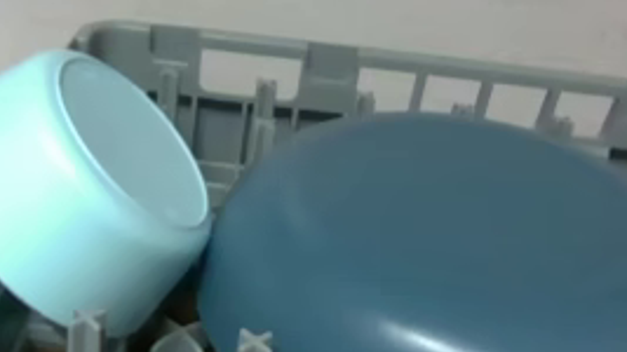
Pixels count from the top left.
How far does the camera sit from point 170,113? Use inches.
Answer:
18.5 inches
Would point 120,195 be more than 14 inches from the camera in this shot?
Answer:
no
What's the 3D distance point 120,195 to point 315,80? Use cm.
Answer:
23.3 centimeters
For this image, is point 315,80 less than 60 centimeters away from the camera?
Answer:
yes
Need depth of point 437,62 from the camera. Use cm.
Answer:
46.9 centimeters
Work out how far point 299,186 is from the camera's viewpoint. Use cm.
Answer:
28.9 centimeters
